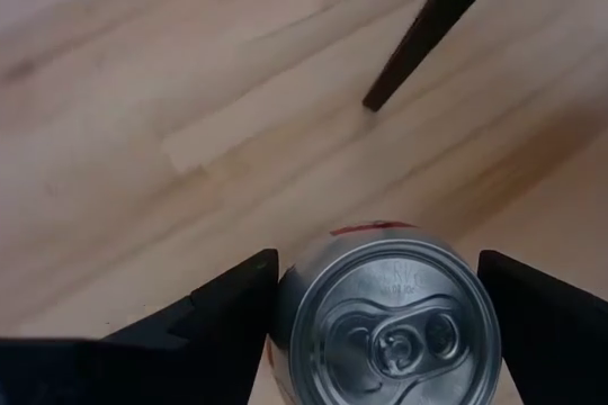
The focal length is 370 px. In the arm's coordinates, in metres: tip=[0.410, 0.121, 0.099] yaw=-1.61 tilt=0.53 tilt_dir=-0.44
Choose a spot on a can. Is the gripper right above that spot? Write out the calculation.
Can: at (386, 321)
Going straight down, the gripper lands at: (379, 269)
Error right in the picture ≈ -0.005 m
Error up in the picture ≈ -0.011 m
Picture right, in the arm's axes = (cos(yaw), sin(yaw)) = (cos(-1.61), sin(-1.61)) = (-0.039, -0.999)
Picture up, in the arm's axes = (-sin(yaw), cos(yaw)) = (0.999, -0.039)
Move = error right × picture right + error up × picture up = -0.005 × (-0.039, -0.999) + (-0.011) × (0.999, -0.039) = (-0.011, 0.005) m
Goal = tip + move = (0.410, 0.121) + (-0.011, 0.005) = (0.399, 0.126) m
Length of the move = √((-0.011)² + 0.005²) = 0.012 m
Lined up (within 0.02 m)? 0.012 < 0.02, so yes
